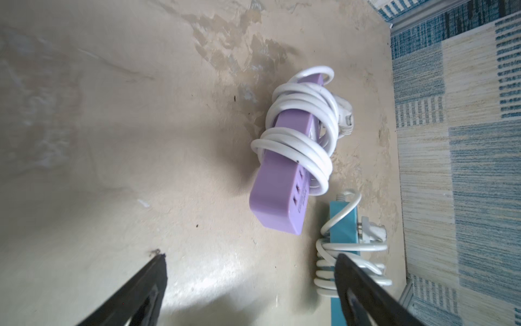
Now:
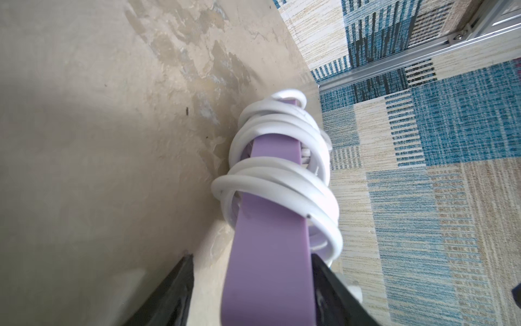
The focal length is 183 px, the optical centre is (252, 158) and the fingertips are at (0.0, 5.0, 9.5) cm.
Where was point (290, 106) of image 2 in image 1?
[306, 85]
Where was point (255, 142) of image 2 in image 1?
[279, 115]
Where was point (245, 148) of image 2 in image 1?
[274, 120]
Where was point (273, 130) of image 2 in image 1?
[291, 106]
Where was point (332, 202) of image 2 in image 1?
[321, 156]
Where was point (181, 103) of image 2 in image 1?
[231, 93]
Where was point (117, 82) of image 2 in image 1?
[196, 91]
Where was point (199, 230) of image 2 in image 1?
[246, 172]
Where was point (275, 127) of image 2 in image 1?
[292, 104]
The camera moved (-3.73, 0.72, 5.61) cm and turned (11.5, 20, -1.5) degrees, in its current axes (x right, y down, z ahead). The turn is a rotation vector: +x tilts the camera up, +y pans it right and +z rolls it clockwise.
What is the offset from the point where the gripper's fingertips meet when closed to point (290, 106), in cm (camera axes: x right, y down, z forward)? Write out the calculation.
Same point in image 1: (306, 85)
Lens distortion: small
Corrected for the turn = (306, 85) rotated by (-11.5, -20, 1.5) degrees = (241, 128)
Disparity in x = 241 - 290 = -49 px
Pixels from centre = 241 - 252 = -11 px
Depth = (focal length * move right - pixels from centre * move ahead) / disparity = (183 * (-3.73) - (-11) * 5.61) / (-49) = (-682.59 - (-61.71)) / (-49) = -620.88 / (-49) = 12.7 cm
Right of the camera: about 2.7 cm
Down from the camera: about -3.4 cm
Offset = (right, down, depth) - fingertips = (2.7, -3.4, 12.7) - (0.0, 5.0, 9.5) = (2.7, -8.4, 3.2) cm
Would the fingertips close on that exact spot? no
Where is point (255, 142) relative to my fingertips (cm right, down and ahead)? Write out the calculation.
Same point in image 1: (279, 115)
Lens distortion: small
Corrected for the turn = (279, 115) rotated by (-11.5, -20, 1.5) degrees = (215, 152)
Disparity in x = 215 - 255 = -40 px
Pixels from centre = 215 - 252 = -37 px
Depth = (focal length * move right - pixels from centre * move ahead) / disparity = (183 * (-3.73) - (-37) * 5.61) / (-40) = (-682.59 - (-207.57)) / (-40) = -475.02 / (-40) = 11.9 cm
Right of the camera = (x - centre x) * depth / focal length = (255 - 252) * 11.9 / 183 = 0.2 cm
Down from the camera = (y - centre y) * depth / focal length = (142 - 158) * 11.9 / 183 = -1.0 cm
Offset = (right, down, depth) - fingertips = (0.2, -1.0, 11.9) - (0.0, 5.0, 9.5) = (0.2, -6.0, 2.4) cm
Would the fingertips close on that exact spot? no
